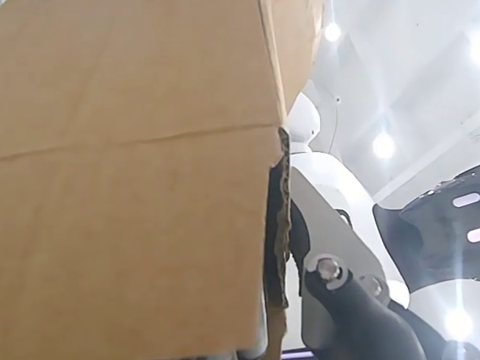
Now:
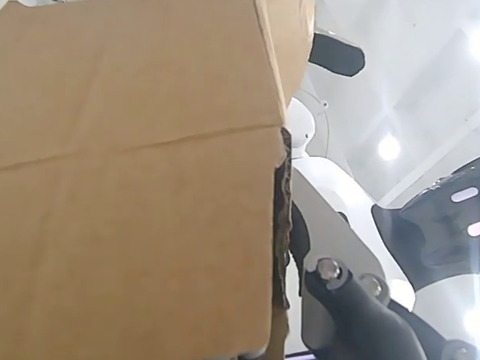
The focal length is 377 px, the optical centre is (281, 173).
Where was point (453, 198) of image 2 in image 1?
[455, 202]
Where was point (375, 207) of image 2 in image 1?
[376, 206]
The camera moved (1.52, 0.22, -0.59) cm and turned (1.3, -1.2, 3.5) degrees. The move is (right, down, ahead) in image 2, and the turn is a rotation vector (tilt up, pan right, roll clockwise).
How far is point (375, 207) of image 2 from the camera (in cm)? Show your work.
In image 1: (376, 206)
Lens distortion: small
With the camera's turn undone = (376, 206) rotated by (-1.3, 1.2, -3.5) degrees = (387, 209)
Disparity in x = 387 - 375 = 12 px
Pixels from centre = 387 - 281 = 106 px
Depth = (focal length * move right - pixels from centre * move ahead) / disparity = (377 * 1.52 - 106 * (-0.59)) / 12 = (573.04 - (-62.54)) / 12 = 635.58 / 12 = 53.0 cm
